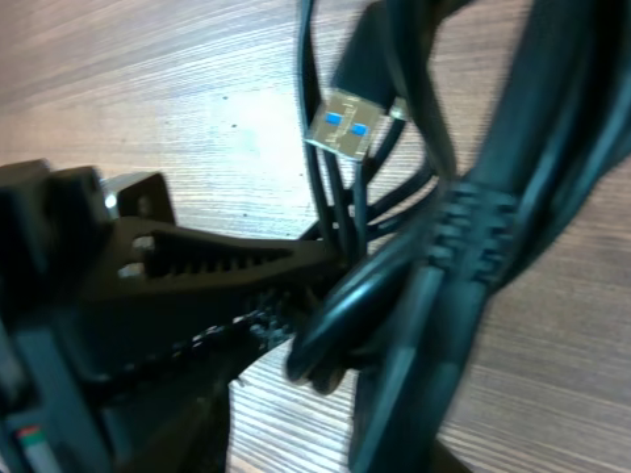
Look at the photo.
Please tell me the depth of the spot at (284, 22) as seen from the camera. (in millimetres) 328 mm
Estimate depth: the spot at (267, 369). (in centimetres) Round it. 35 cm
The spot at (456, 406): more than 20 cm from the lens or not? yes
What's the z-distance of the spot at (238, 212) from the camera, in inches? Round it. 14 in
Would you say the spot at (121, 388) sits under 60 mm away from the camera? no
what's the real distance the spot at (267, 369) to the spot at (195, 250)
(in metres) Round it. 0.23 m
